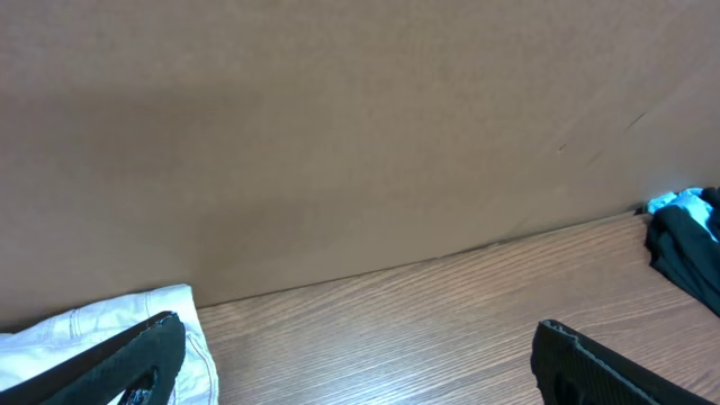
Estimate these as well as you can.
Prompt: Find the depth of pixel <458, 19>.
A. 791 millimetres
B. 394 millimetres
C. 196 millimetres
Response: C. 196 millimetres

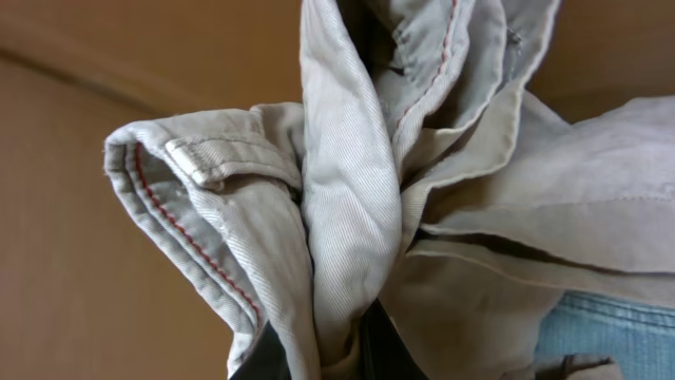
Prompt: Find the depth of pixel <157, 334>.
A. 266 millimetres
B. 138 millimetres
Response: A. 266 millimetres

